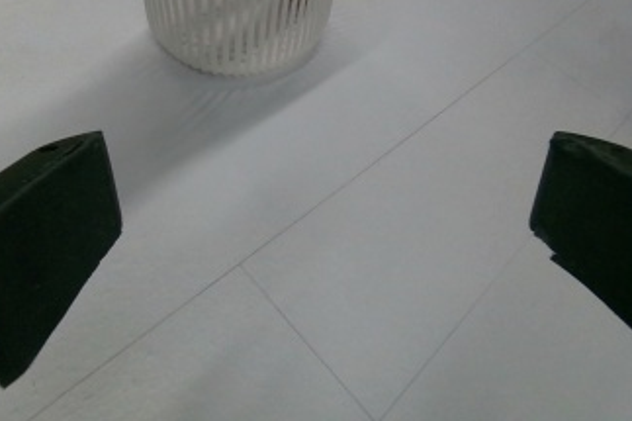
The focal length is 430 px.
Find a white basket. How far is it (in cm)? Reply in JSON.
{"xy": [239, 4], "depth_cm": 22.1}
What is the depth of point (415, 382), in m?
0.192
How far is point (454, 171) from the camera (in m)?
0.264
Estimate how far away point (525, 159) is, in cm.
28.0
